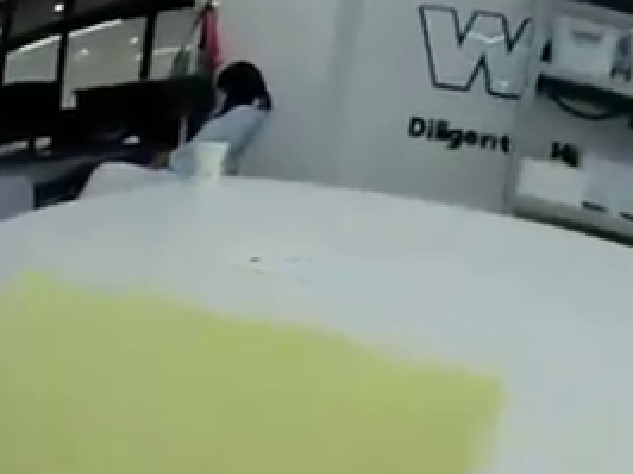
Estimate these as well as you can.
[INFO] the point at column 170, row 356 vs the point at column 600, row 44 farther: point at column 600, row 44
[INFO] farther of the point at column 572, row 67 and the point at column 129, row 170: point at column 129, row 170
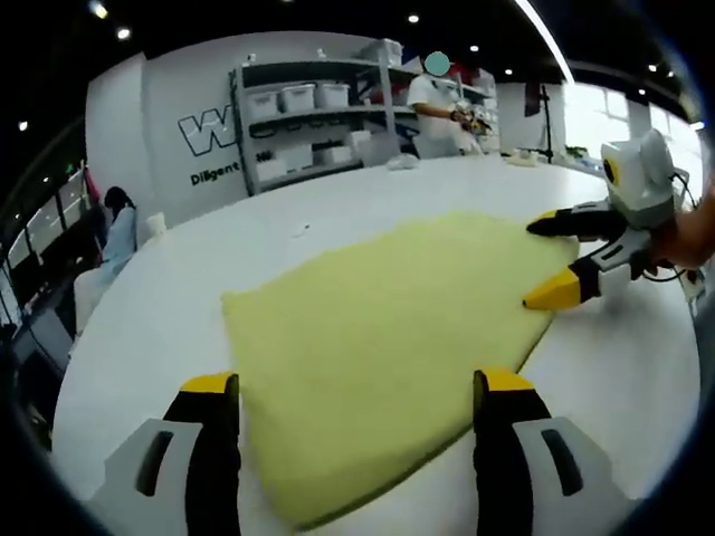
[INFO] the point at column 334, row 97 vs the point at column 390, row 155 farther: point at column 390, row 155
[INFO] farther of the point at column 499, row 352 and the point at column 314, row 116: point at column 314, row 116
